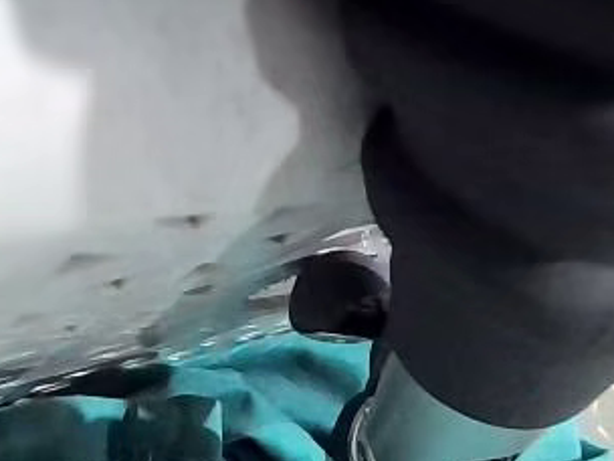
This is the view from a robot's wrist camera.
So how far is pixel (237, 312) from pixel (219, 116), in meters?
0.063 meters.
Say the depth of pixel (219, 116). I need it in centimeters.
6.7 centimeters.
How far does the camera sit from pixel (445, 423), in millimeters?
92 millimeters.
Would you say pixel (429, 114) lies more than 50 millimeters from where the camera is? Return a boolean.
True
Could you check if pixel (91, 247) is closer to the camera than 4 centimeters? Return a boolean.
False
